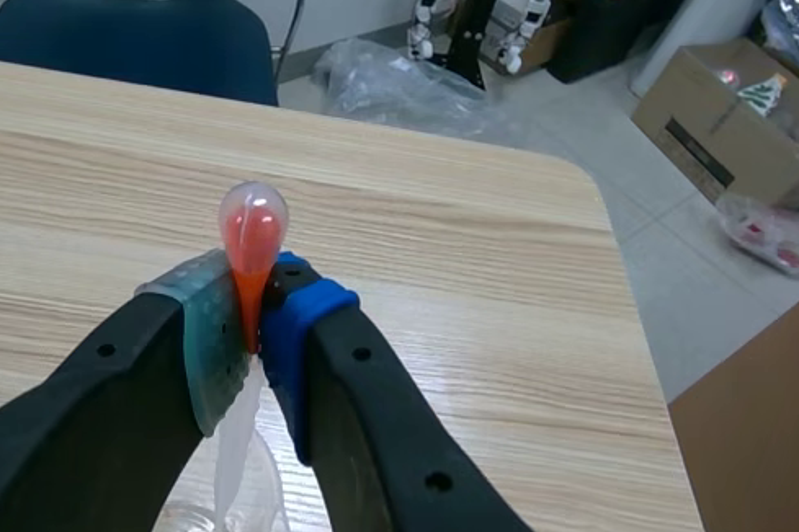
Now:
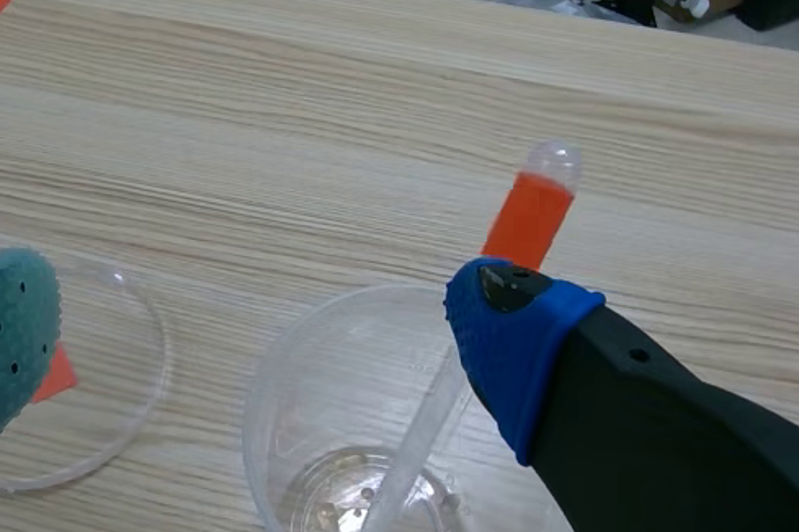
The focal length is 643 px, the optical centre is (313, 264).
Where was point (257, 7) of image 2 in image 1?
[86, 117]
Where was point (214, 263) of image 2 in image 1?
[44, 358]
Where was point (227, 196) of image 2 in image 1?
[56, 297]
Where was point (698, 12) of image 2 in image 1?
[512, 68]
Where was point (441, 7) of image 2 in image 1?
[248, 114]
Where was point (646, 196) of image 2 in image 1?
[401, 278]
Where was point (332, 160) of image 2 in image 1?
[148, 260]
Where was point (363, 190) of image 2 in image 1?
hidden
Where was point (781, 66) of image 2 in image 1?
[513, 162]
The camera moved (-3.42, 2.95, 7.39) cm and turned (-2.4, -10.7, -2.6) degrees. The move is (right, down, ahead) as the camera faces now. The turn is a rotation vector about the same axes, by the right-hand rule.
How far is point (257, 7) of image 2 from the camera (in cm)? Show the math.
Same point in image 1: (86, 117)
Lens distortion: small
Corrected for the turn = (86, 117) rotated by (2.4, 10.7, 2.6) degrees = (220, 89)
Shift in y = 89 - 7 = 82 px
Pixels from centre = 89 - 264 = -175 px
Depth = (focal length · move down - pixels from centre · move ahead) / shift = (643 · 2.95 - (-175) · 7.39) / 82 = (1896.85 - (-1293.25)) / 82 = 3190.1 / 82 = 38.9 cm
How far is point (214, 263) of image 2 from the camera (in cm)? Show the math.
Same point in image 1: (44, 358)
Lens distortion: small
Corrected for the turn = (44, 358) rotated by (2.4, 10.7, 2.6) degrees = (174, 317)
Shift in y = 317 - 263 = 54 px
Pixels from centre = 317 - 264 = 53 px
Depth = (focal length · move down - pixels from centre · move ahead) / shift = (643 · 2.95 - 53 · 7.39) / 54 = (1896.85 - 391.67) / 54 = 1505.18 / 54 = 27.9 cm
